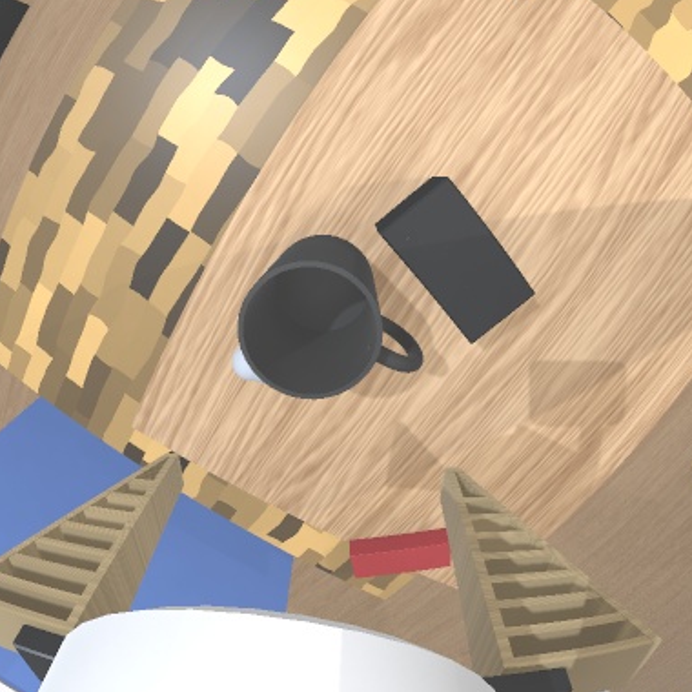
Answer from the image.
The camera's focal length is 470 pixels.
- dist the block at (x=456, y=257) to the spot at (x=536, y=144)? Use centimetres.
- Around 12.3 cm.
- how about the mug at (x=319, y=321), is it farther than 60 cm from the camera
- Nope.
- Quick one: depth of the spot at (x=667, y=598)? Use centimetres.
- Around 180.0 cm.
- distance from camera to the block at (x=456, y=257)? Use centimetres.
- Around 27.4 cm.
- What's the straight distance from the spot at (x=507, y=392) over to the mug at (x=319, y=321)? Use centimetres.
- Around 16.6 cm.
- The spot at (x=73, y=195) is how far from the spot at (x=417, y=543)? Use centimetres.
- Around 43.3 cm.
